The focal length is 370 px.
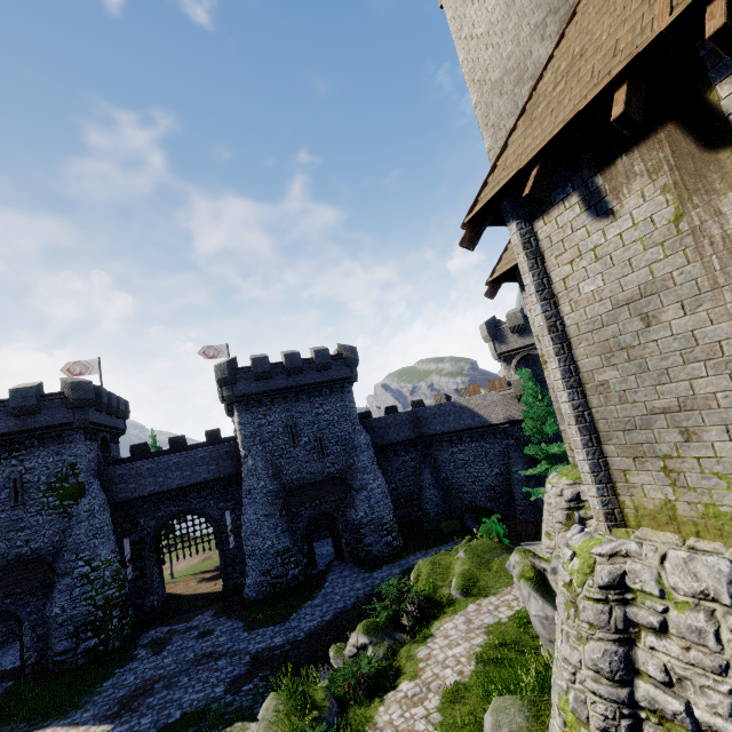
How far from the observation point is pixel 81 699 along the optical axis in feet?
58.3

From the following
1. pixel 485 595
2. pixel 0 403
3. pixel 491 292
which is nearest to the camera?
pixel 491 292

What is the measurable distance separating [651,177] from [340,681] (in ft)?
46.1

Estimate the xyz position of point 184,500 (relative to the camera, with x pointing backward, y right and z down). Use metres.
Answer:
(-28.67, -14.20, 10.53)

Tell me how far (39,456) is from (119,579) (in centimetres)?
953

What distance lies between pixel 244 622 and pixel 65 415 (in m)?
17.7

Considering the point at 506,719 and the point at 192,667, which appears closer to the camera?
the point at 506,719

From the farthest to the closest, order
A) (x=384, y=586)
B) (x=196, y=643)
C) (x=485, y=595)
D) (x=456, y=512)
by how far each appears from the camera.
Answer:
1. (x=456, y=512)
2. (x=196, y=643)
3. (x=384, y=586)
4. (x=485, y=595)

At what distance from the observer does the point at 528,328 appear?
32000 millimetres

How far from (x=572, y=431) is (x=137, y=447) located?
3517 cm

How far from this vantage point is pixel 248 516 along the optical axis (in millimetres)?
26844

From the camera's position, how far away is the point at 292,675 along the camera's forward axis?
637 inches

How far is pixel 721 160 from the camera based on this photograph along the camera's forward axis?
3.94 m

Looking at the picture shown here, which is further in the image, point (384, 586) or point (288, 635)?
point (288, 635)

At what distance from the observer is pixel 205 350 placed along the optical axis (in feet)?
121

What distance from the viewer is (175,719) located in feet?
47.2

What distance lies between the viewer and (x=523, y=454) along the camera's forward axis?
2858 cm

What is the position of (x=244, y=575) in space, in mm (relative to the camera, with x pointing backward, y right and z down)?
(-29062, -9672, 16666)

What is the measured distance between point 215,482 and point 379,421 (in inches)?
578

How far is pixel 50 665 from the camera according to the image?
21.5 metres

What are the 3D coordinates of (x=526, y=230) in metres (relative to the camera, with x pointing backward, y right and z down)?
(-6.26, 2.75, -2.32)

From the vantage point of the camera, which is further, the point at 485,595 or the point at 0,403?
the point at 0,403

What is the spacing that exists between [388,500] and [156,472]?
1838cm
